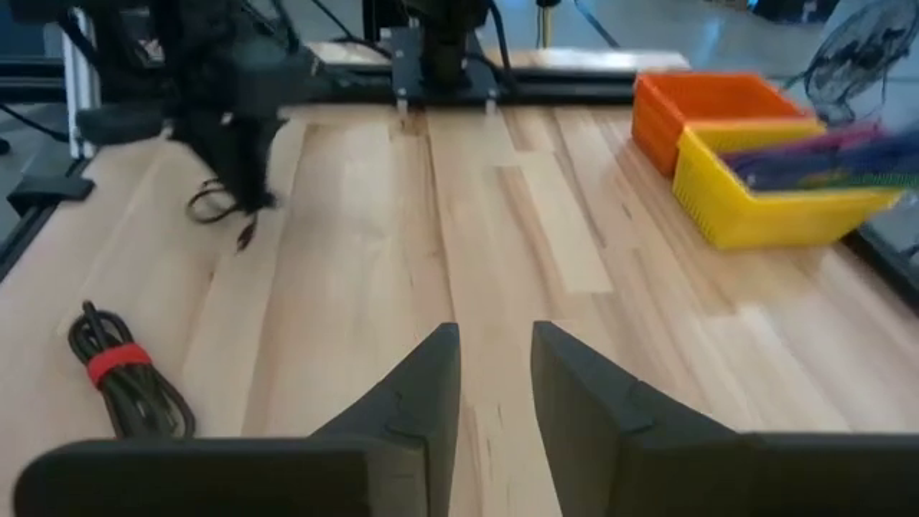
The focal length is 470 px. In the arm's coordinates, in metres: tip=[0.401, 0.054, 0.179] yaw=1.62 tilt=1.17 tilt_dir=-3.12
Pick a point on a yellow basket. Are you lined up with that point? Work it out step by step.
Yellow basket: pixel (809, 217)
Where the gripper would land if lowered straight down: below the picture
Error right in the picture ≈ 0.301 m
Error up in the picture ≈ 0.246 m
Picture right, in the arm's axes = (cos(yaw), sin(yaw)) = (cos(1.62), sin(1.62)) = (-0.049, 0.999)
Picture up, in the arm's axes = (-sin(yaw), cos(yaw)) = (-0.999, -0.049)
Move = error right × picture right + error up × picture up = 0.301 × (-0.049, 0.999) + 0.246 × (-0.999, -0.049) = (-0.261, 0.289) m
Target = tip + move = (0.401, 0.054) + (-0.261, 0.289) = (0.140, 0.343) m
Length of the move = √((-0.261)² + 0.289²) = 0.389 m
Lined up (within 0.02 m)? 0.389 ≥ 0.02, so no
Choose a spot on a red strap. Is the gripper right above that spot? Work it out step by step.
Red strap: pixel (119, 356)
Where the gripper would land if lowered straight down: below the picture
Error right in the picture ≈ -0.205 m
Error up in the picture ≈ 0.096 m
Picture right, in the arm's axes = (cos(yaw), sin(yaw)) = (cos(1.62), sin(1.62)) = (-0.049, 0.999)
Picture up, in the arm's axes = (-sin(yaw), cos(yaw)) = (-0.999, -0.049)
Move = error right × picture right + error up × picture up = -0.205 × (-0.049, 0.999) + 0.096 × (-0.999, -0.049) = (-0.086, -0.209) m
Target = tip + move = (0.401, 0.054) + (-0.086, -0.209) = (0.315, -0.155) m
Length of the move = √((-0.086)² + (-0.209)²) = 0.226 m
Lined up (within 0.02 m)? 0.226 ≥ 0.02, so no
